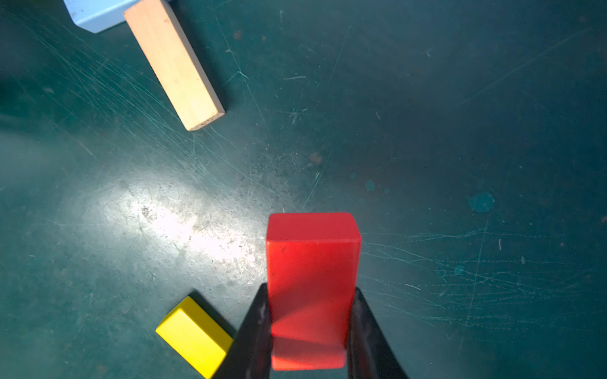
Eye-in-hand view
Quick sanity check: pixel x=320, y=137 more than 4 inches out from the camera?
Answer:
yes
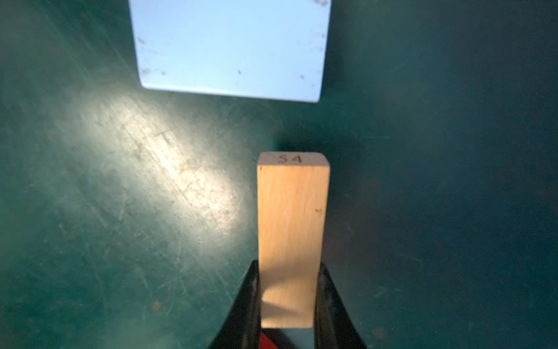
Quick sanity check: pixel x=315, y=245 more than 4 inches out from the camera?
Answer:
no
